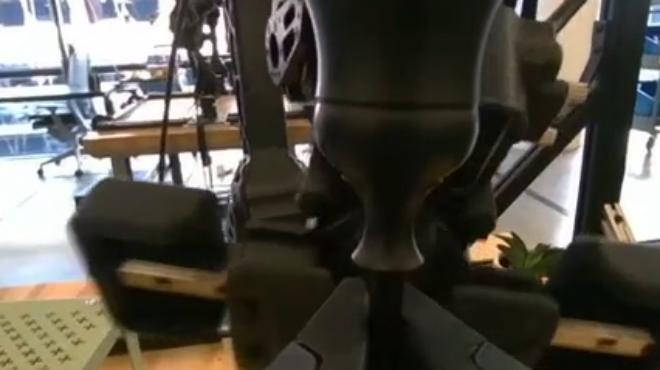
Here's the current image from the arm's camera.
Which one is more distant from the lens: the black holder @ (392, 89) or point (22, 229)?
point (22, 229)
What's the depth of point (372, 160) in this frame in centimeters? Round it.
8 cm
Please report the distance between the lens and point (378, 70). (in centimeters) Round it.
8 cm
Which would the camera see as farther away: point (45, 200) or point (394, 259)?
point (45, 200)
